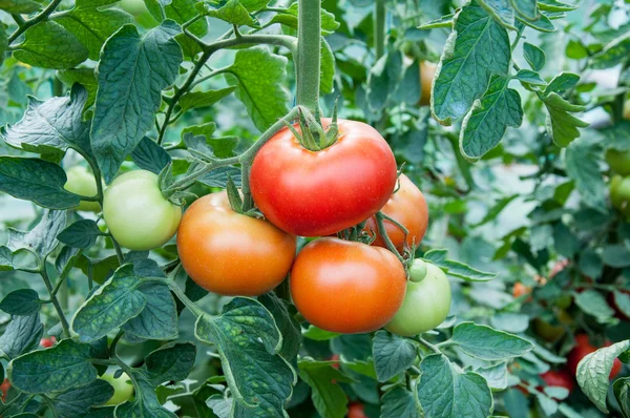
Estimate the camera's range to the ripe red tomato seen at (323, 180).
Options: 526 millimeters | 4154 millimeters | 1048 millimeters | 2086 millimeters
526 millimeters

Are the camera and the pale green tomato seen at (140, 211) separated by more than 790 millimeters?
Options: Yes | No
No

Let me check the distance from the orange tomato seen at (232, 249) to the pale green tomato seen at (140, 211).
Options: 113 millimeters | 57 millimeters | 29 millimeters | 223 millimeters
57 millimeters

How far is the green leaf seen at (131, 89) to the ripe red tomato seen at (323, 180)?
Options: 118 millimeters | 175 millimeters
118 millimeters

